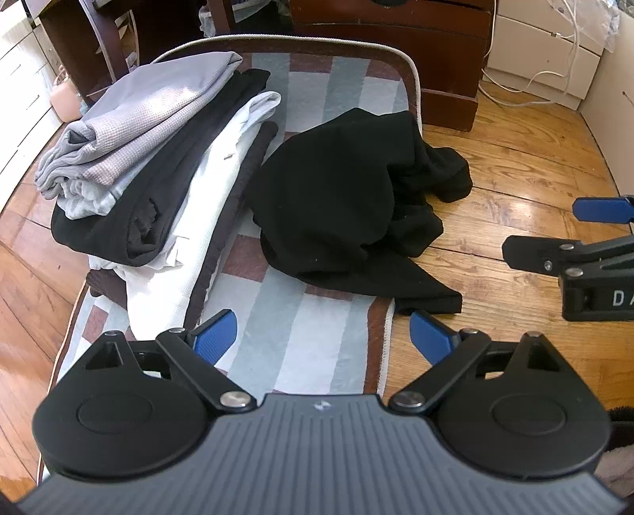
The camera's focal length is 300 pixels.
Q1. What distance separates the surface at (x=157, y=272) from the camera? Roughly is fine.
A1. I'd estimate 14 in.

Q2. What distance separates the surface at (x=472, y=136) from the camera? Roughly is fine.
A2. I'd estimate 25 in.

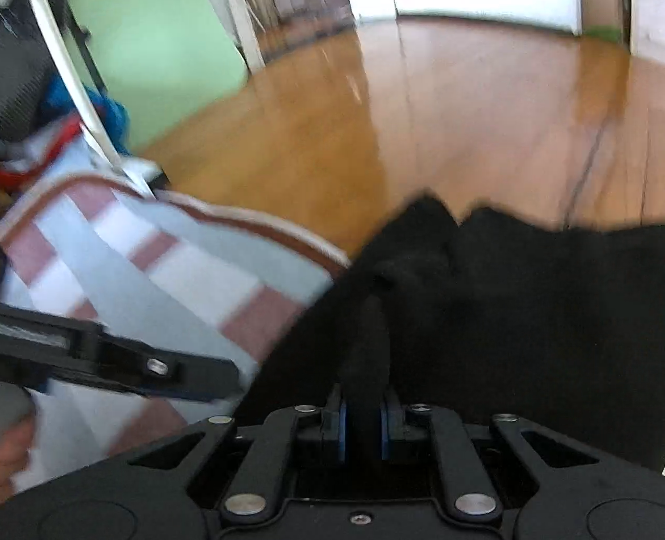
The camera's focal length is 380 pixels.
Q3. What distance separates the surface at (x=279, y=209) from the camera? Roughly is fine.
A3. I'd estimate 16 in.

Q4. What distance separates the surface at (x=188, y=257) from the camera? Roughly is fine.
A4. I'd estimate 15 in.

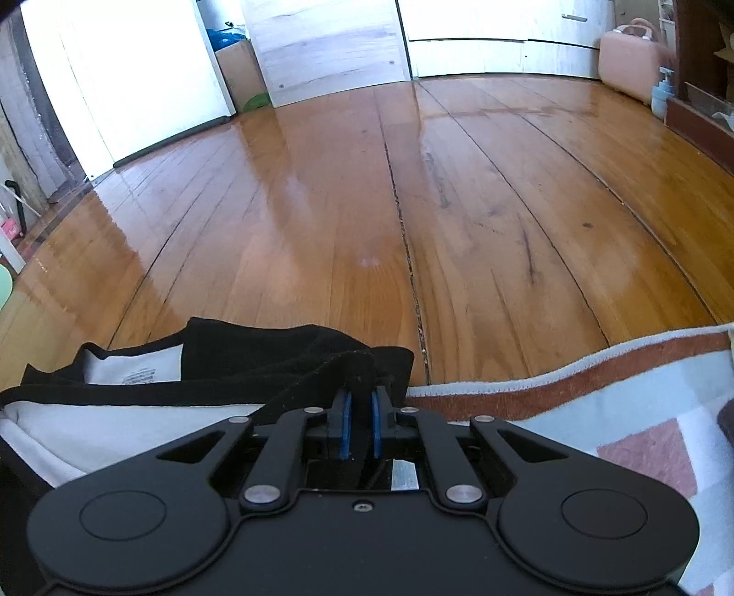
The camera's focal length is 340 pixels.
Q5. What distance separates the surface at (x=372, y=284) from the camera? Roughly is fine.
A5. I'd estimate 11 in.

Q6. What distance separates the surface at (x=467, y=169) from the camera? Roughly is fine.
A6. I'd estimate 15 in.

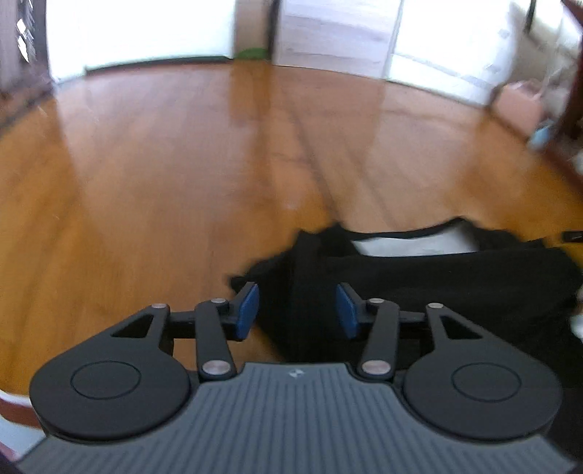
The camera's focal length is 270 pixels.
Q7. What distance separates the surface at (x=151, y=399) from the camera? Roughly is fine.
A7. I'd estimate 2 in.

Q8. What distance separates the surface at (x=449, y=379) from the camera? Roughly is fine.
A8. I'd estimate 2 in.

